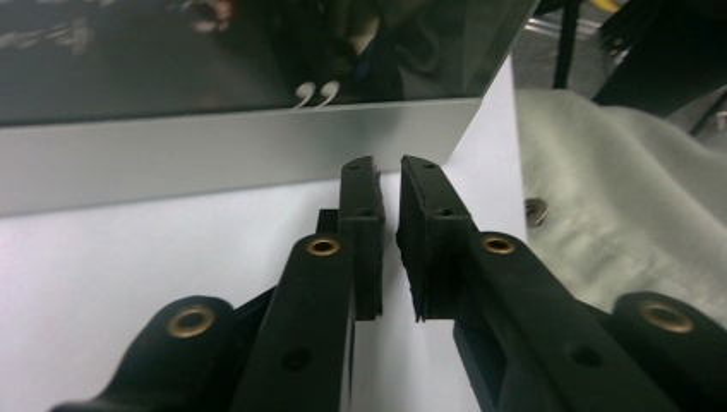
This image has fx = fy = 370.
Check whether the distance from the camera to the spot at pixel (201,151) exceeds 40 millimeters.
yes
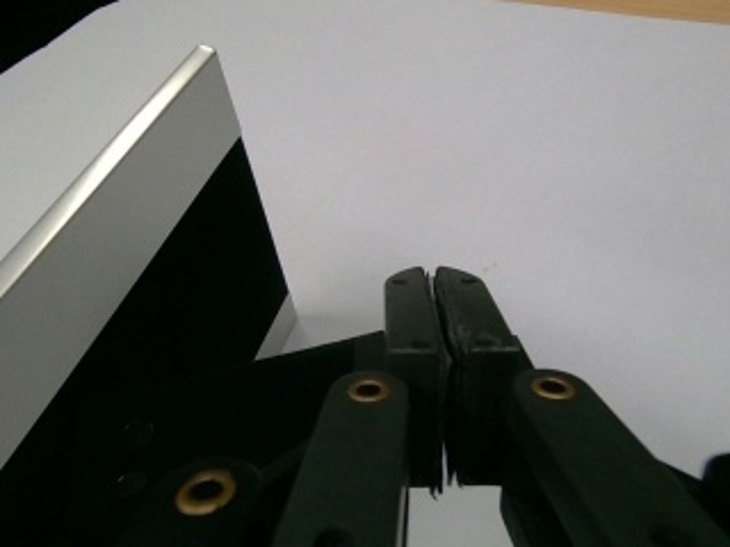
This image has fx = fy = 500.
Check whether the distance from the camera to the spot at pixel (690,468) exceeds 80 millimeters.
yes
